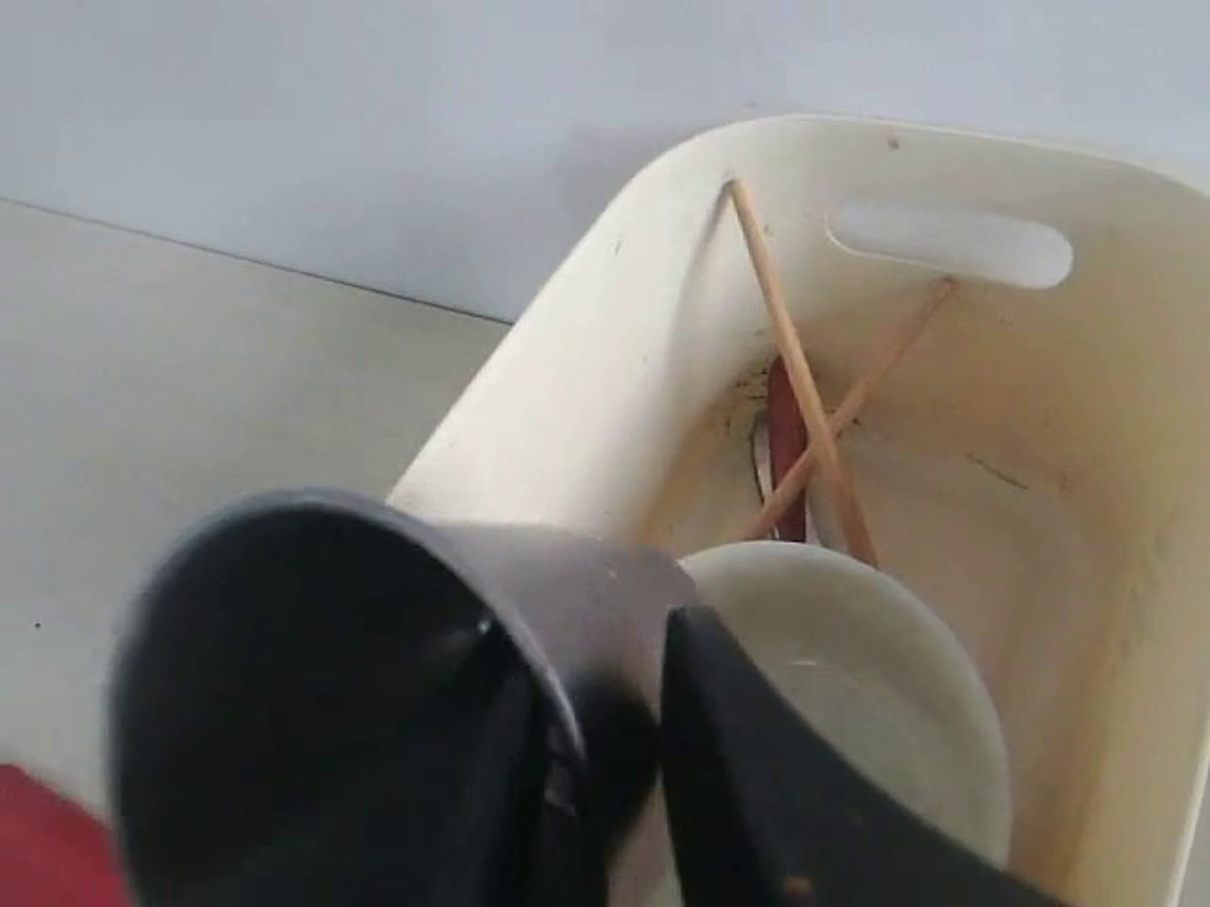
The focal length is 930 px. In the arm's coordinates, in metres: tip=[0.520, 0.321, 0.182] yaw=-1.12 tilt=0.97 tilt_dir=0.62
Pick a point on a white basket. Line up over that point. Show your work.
White basket: pixel (1031, 452)
Spot straight below the gripper: (752, 895)
Offset right in the picture ≈ 0.115 m
Offset up in the picture ≈ 0.143 m
Picture right, in the arm's axes = (cos(yaw), sin(yaw)) = (cos(-1.12), sin(-1.12)) = (0.436, -0.900)
Picture up, in the arm's axes = (-sin(yaw), cos(yaw)) = (0.900, 0.436)
Move = offset right × picture right + offset up × picture up = 0.115 × (0.436, -0.900) + 0.143 × (0.900, 0.436) = (0.179, -0.041) m
Target = tip + move = (0.520, 0.321) + (0.179, -0.041) = (0.699, 0.280) m
Distance to move = √(0.179² + (-0.041)²) = 0.184 m
Lined up before moving (within 0.02 m)? 0.184 ≥ 0.02, so no
